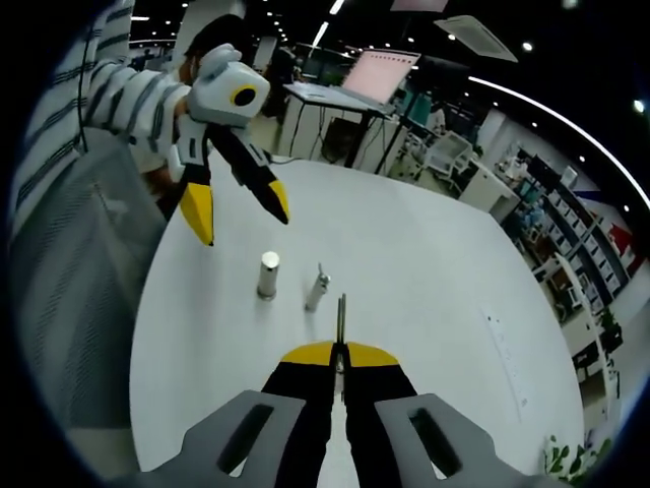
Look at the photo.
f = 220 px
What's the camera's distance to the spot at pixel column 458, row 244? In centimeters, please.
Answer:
It's about 50.4 centimeters away.
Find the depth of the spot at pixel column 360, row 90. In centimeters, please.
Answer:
It's 60.6 centimeters away.
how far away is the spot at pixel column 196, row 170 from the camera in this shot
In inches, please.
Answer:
It's 5.4 inches away.
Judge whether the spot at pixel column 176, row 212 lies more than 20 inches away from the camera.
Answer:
No
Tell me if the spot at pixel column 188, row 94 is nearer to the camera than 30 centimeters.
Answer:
Yes
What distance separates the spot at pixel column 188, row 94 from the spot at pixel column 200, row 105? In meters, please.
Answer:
~0.037 meters
